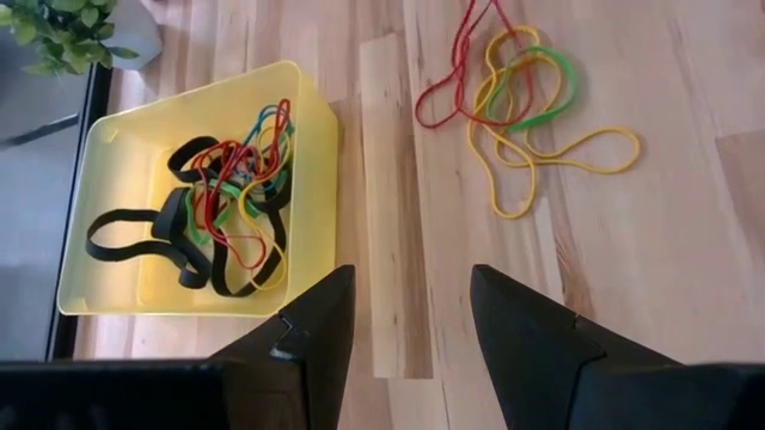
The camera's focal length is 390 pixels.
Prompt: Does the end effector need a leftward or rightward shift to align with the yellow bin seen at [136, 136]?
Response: left

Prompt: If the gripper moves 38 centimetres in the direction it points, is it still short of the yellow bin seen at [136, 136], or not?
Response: no

